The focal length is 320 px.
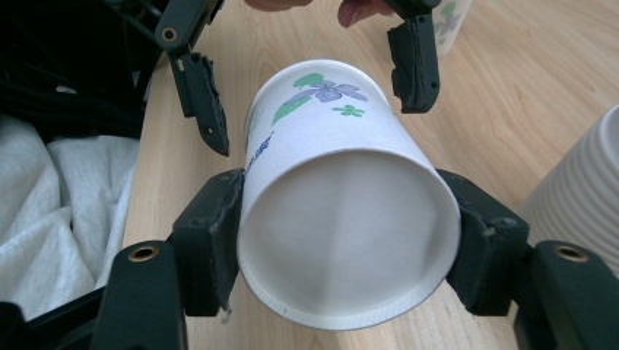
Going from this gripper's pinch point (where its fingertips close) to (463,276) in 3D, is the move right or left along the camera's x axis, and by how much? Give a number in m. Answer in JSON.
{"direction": "right", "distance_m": 0.029}

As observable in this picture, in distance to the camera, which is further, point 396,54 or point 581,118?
point 581,118

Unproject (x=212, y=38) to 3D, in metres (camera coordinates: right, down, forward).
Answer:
(-0.116, -0.164, 0.381)

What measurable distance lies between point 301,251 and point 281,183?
19 millimetres

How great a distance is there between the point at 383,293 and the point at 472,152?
0.208 m

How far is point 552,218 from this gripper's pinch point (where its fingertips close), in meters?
0.128

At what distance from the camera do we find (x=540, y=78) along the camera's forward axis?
294 millimetres

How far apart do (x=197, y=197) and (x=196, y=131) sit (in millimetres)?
228

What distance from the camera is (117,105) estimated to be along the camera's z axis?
0.314 metres

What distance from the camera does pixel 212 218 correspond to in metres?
0.071

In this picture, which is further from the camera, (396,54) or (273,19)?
(273,19)

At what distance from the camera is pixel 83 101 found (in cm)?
29.1

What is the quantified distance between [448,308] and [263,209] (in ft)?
0.533

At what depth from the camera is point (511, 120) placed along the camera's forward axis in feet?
0.879

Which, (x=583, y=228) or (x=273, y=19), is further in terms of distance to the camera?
(x=273, y=19)

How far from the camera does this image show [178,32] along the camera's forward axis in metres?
0.124

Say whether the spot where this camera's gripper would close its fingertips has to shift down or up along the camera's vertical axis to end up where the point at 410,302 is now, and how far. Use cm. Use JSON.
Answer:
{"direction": "down", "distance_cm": 2.6}

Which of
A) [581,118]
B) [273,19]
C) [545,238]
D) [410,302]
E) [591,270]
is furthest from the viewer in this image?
[273,19]

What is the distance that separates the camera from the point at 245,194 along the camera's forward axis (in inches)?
3.11

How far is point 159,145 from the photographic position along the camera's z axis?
285 mm

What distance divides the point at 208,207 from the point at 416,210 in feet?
0.163

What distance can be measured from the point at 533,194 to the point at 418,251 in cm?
14.9

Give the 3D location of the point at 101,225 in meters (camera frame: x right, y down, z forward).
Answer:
(-0.159, 0.039, 0.241)

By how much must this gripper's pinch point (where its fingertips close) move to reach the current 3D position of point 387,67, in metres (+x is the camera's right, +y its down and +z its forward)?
(0.071, -0.115, 0.210)

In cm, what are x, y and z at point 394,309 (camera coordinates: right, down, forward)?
(2.2, 3.5, 8.2)

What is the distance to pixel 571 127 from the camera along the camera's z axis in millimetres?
258

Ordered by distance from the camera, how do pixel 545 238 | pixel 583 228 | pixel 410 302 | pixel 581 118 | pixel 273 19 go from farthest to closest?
pixel 273 19
pixel 581 118
pixel 545 238
pixel 583 228
pixel 410 302
